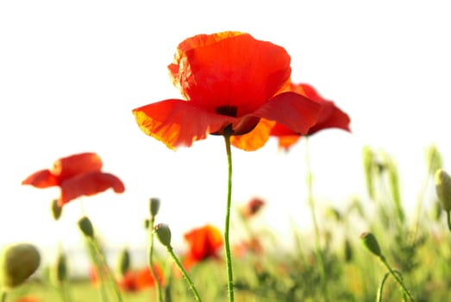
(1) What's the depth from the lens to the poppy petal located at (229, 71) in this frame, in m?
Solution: 0.447
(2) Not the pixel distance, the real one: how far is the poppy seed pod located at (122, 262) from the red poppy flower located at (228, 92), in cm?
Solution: 17.4
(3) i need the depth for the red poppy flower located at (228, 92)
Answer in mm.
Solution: 446
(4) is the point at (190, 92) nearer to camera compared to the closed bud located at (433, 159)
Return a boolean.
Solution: True
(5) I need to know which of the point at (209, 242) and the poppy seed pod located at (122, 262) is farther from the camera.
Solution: point at (209, 242)
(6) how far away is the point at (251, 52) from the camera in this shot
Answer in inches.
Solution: 17.7
